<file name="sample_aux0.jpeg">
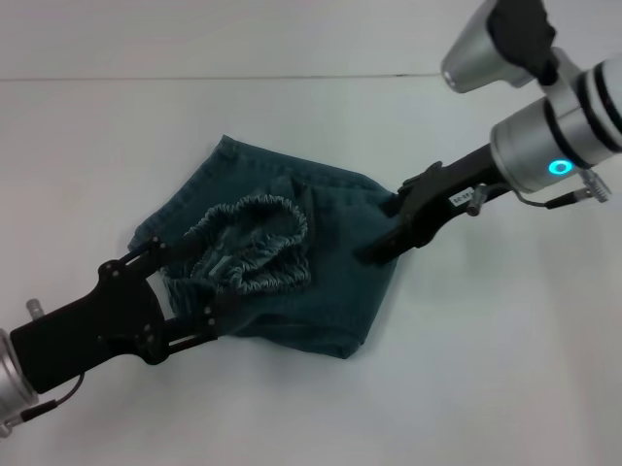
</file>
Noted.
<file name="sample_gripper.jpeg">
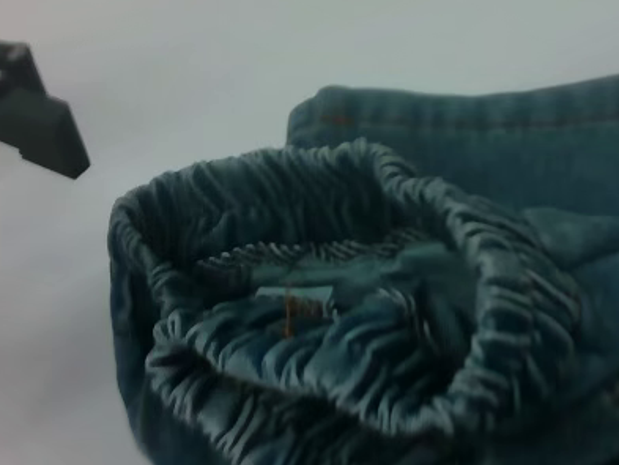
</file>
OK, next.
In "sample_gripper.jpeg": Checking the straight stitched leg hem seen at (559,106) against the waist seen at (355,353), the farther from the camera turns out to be the straight stitched leg hem.
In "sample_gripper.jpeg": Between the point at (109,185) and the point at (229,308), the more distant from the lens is the point at (109,185).
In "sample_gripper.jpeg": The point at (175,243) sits 12.0 inches from the camera.
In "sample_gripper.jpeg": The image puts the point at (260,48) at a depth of 17.6 inches.
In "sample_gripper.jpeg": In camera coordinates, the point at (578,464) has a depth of 10.1 inches.
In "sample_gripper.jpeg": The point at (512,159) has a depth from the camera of 14.2 inches.
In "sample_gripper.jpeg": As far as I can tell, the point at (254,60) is 17.4 inches from the camera.
